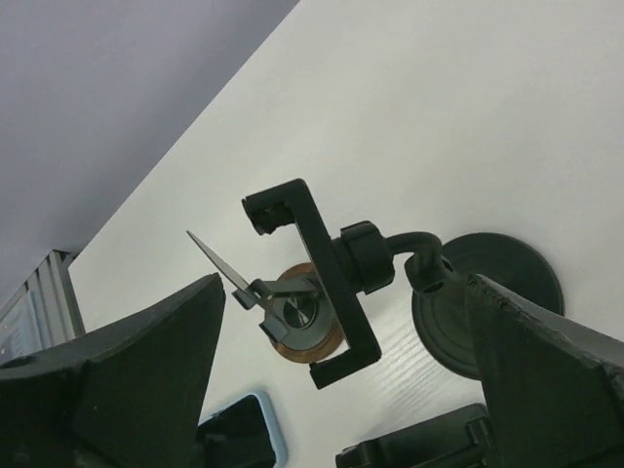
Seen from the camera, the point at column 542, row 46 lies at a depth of 34 centimetres.
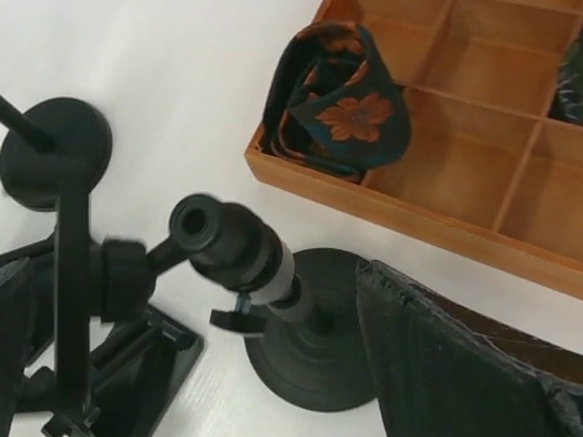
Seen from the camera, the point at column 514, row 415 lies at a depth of 8 centimetres.
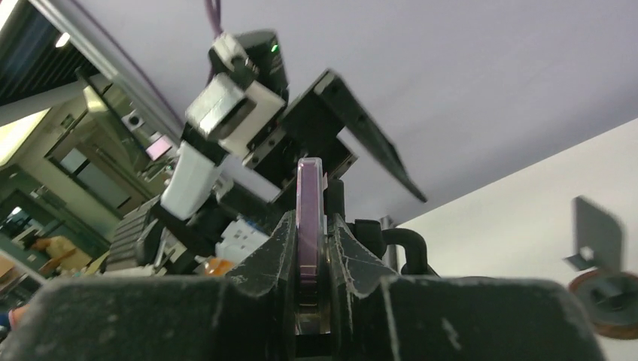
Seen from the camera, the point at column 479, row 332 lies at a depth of 3 centimetres.
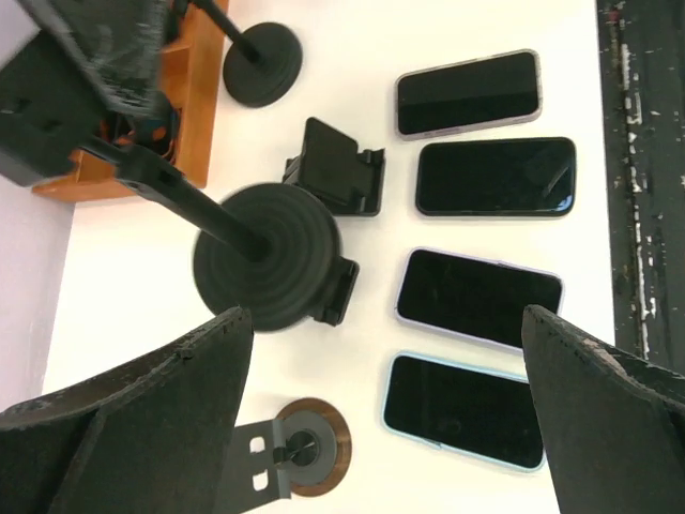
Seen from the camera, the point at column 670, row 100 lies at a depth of 38 centimetres.
